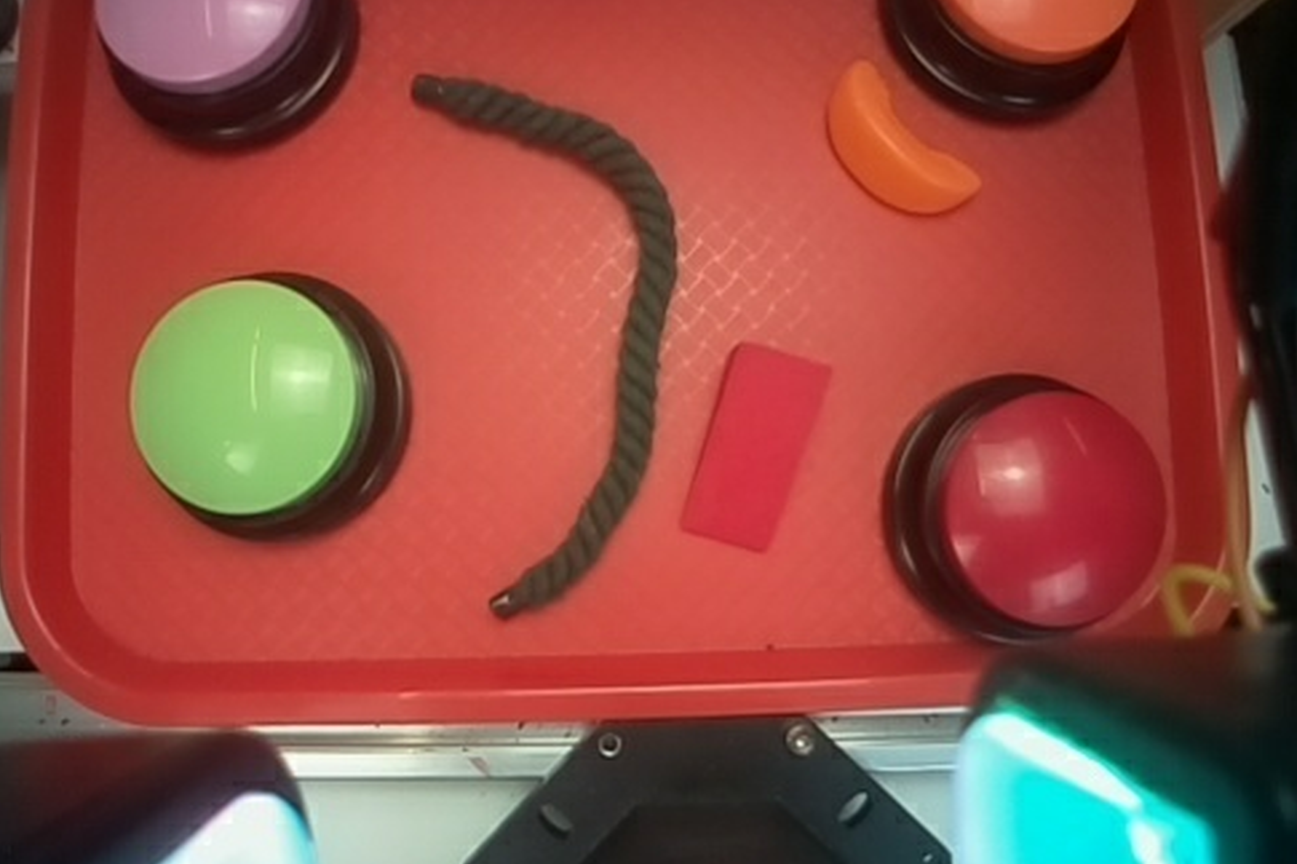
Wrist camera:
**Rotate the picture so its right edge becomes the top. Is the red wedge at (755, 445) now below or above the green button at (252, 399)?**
above

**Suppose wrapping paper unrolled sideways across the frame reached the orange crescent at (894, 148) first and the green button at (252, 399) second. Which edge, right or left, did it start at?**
right

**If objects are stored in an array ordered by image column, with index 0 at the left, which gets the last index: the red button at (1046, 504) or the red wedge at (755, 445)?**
the red button

